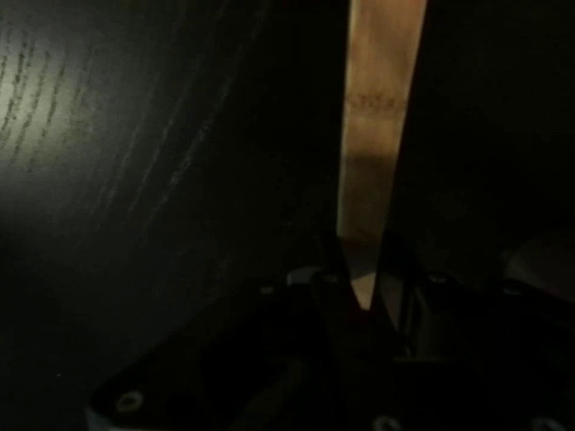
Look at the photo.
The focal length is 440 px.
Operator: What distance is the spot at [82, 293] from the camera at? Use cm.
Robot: ~23.9 cm
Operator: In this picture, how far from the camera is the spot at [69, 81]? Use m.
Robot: ~0.186 m
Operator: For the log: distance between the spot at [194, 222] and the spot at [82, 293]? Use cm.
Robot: ~7.8 cm
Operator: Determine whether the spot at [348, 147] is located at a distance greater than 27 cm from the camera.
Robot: no
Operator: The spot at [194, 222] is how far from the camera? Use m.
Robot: ~0.223 m
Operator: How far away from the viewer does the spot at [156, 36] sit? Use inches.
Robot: ~7.1 in
